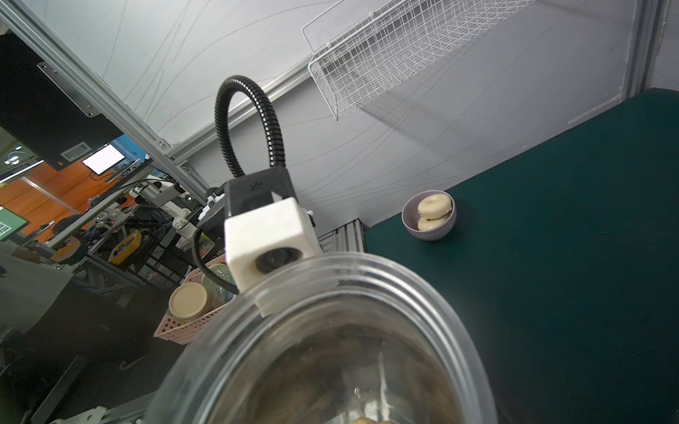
Can you tell me which is farther away, point 347,168 or point 467,312?
Point 347,168, it's more distant.
Can you tell me which is farther away, point 580,309 or point 538,116?
Point 538,116, it's more distant.
Can you tell me which is farther away, point 445,391 or point 425,112?
Point 425,112, it's more distant.
What's the distance to point 508,171 from the camera position? Roughly is fine.
Roughly 583 millimetres from the viewpoint.
